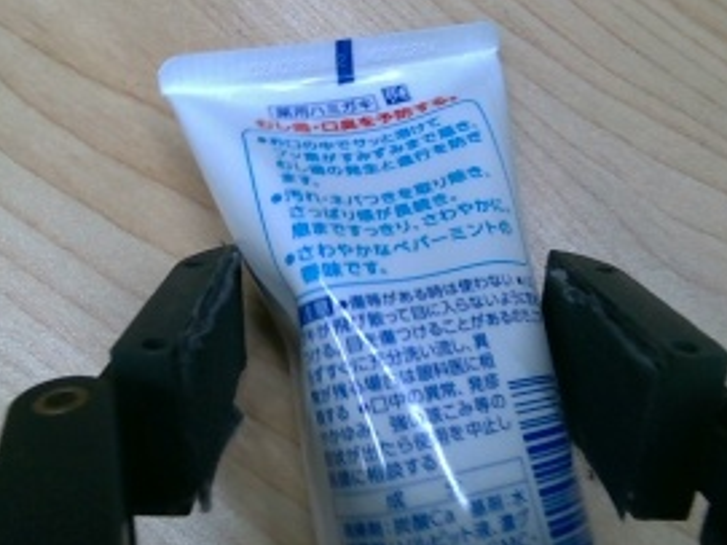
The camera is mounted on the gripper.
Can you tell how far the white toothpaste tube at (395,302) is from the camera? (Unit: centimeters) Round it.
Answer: 8 cm.
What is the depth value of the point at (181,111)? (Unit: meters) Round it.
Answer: Looks like 0.09 m.
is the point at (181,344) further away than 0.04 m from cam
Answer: Yes.
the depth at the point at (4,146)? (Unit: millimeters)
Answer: Estimated at 112 mm.
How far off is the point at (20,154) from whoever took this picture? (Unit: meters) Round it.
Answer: It's about 0.11 m away.
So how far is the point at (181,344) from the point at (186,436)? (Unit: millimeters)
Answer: Best guess: 11 mm.
